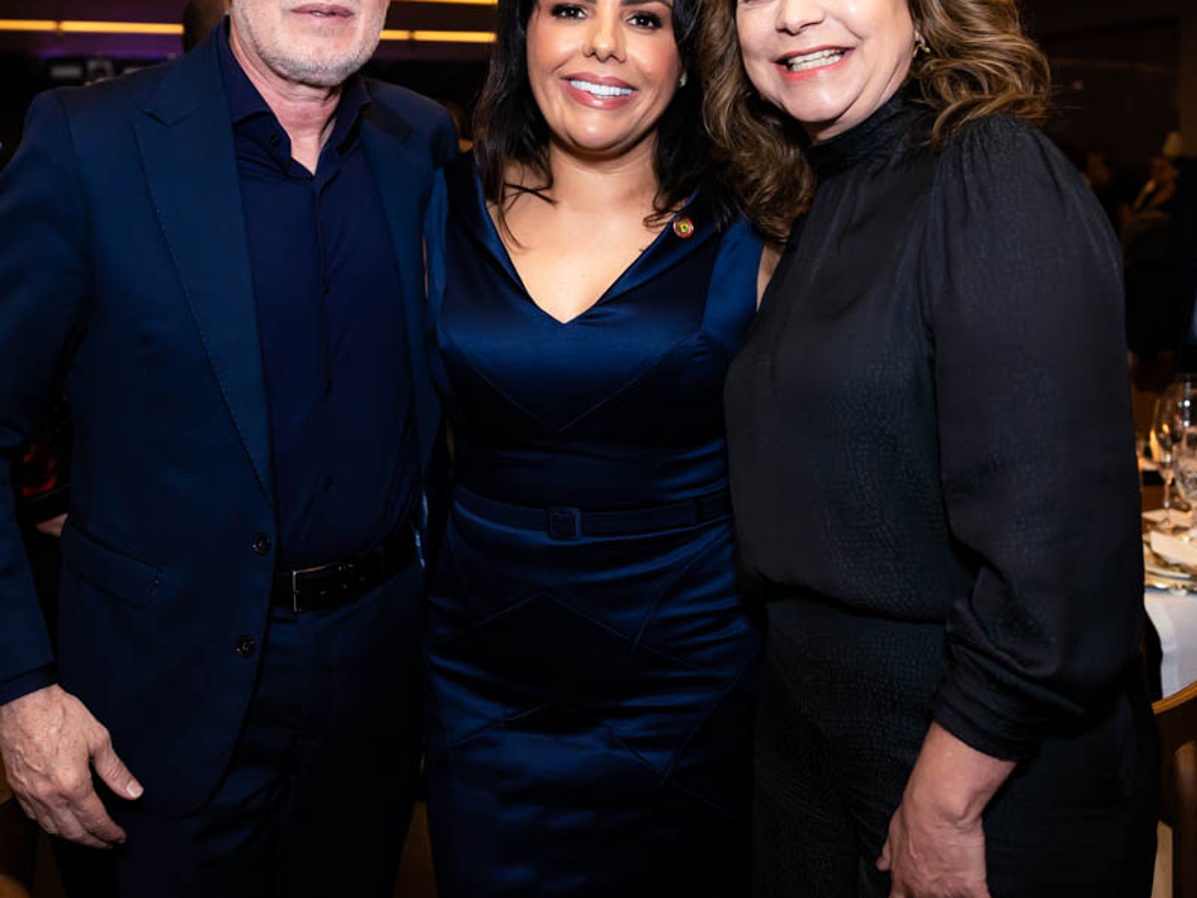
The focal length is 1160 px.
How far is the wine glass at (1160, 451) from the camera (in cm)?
282.8
